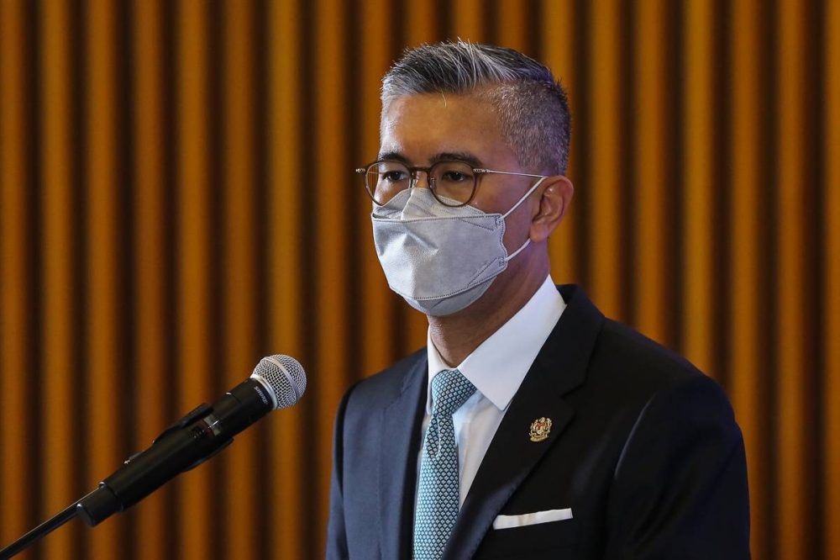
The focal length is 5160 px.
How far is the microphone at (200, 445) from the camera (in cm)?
474.2
